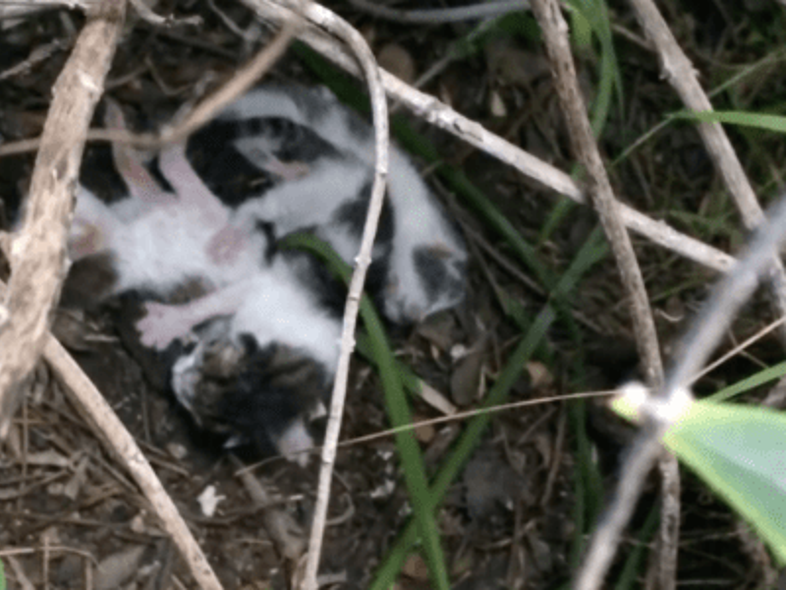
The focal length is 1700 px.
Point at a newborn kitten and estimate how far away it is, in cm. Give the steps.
Location: (234, 297)
Endpoints: (109, 105), (309, 443)
Size in the image = √((309 − 109)² + (443 − 105)²) = 393 px
Real size ≈ 12.5 cm
Distance from the camera = focal length × real size ÷ size in the image = 1700 × 12.5 ÷ 393 = 54.1 cm
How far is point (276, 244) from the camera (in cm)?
54.6
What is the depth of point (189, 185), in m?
0.544
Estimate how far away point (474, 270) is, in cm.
55.0
